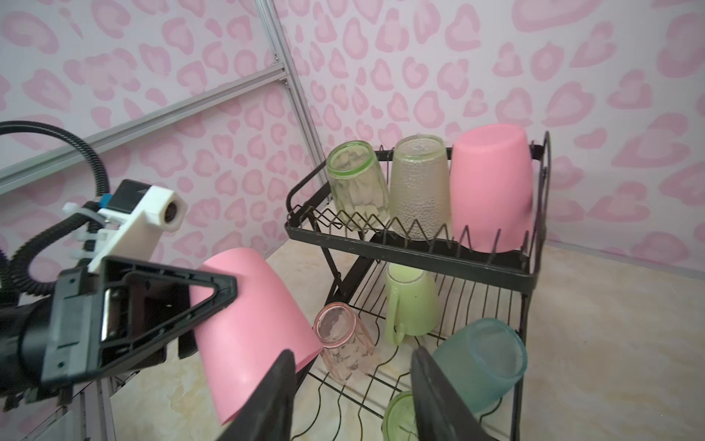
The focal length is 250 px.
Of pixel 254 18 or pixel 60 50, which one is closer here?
pixel 60 50

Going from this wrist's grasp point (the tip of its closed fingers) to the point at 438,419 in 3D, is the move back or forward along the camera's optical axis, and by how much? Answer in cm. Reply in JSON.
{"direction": "back", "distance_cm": 2.9}

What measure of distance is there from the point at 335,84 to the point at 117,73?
452 mm

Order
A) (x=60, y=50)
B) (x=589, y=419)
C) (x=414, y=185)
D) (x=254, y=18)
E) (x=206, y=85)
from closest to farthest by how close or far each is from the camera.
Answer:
(x=414, y=185) → (x=589, y=419) → (x=60, y=50) → (x=206, y=85) → (x=254, y=18)

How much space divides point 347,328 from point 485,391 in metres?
0.168

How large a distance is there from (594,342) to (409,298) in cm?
26.1

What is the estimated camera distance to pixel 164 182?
569 millimetres

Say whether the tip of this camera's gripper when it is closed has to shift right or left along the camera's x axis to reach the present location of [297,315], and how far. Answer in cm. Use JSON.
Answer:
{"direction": "left", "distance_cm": 4.1}

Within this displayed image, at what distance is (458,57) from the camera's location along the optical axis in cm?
44.4

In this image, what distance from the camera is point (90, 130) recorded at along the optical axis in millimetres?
466

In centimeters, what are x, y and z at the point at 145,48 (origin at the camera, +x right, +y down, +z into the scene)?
(-41.7, -33.1, 50.1)

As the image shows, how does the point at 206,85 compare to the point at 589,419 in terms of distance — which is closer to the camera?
the point at 589,419

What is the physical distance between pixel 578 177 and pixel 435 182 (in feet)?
1.130

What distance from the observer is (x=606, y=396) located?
0.975ft

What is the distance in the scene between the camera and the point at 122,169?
513 millimetres

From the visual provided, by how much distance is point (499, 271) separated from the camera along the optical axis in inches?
7.16

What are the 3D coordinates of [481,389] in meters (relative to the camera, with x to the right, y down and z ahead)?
(0.134, 0.161, 0.253)

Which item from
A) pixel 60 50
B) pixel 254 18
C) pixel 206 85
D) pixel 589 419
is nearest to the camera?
pixel 589 419

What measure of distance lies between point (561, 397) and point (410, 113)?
51.9 centimetres

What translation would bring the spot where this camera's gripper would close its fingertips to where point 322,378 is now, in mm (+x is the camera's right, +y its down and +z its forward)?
(-43, 180, 292)

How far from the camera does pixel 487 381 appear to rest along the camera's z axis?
0.242 meters

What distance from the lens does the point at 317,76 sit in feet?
2.204

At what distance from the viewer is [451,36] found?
1.424 ft

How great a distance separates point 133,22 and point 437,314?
2.483ft

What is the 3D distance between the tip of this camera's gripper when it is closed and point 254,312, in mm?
107

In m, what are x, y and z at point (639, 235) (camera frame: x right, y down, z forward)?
(0.481, 0.020, 0.409)

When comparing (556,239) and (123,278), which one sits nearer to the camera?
(123,278)
